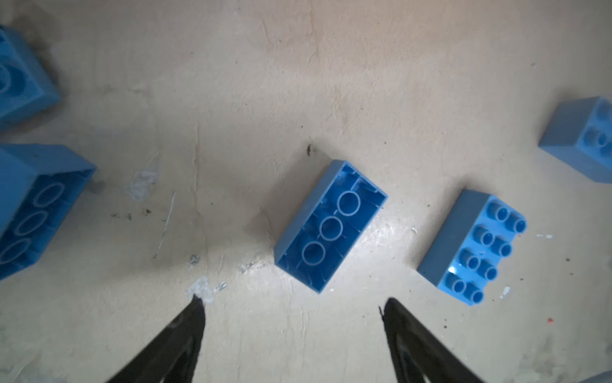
viewer distance to the studs-up blue lego at (472, 242) - 134 millimeters
the light blue lego at (45, 176) forward offset from the fingertips along the gripper's pointing direction - 28 millimeters
the light blue lego at (45, 176) lateral displacement from the jaws - left 116 millimeters
left or right from the gripper to the studs-up blue lego at (472, 242) - right
Image-frame vertical shift to point the jaws at the light blue lego at (45, 176) - up
